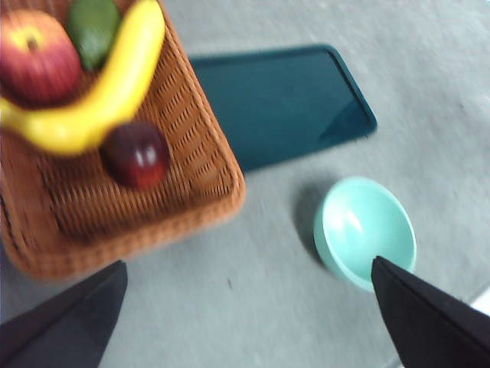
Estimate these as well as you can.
How much is the width of the plum in millimetres? No need to be exact. -> 58 millimeters
The banana at pixel column 100, row 84 is how far from the wicker basket at pixel column 192, row 164 in millimetres? No need to be exact. -> 115 millimeters
